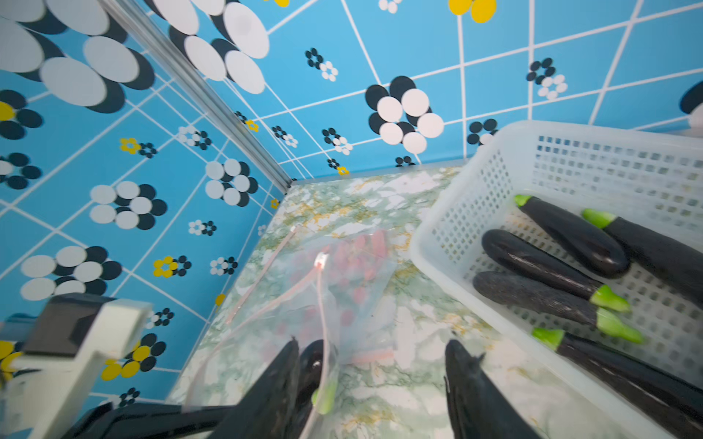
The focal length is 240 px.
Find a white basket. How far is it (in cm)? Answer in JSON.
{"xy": [633, 174], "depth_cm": 30.8}
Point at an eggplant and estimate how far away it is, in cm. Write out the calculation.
Location: (589, 244)
Endpoints: (561, 245), (582, 219)
Apparent size = sqrt((582 - 561)^2 + (245 - 219)^2) = 33 px
Actual size: about 4.0 cm
Depth = focal length * actual size / apparent size = 240 * 4.0 / 33 = 29.1 cm
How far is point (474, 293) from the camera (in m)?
0.358
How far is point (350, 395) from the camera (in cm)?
35.1
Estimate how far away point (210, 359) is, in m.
0.501
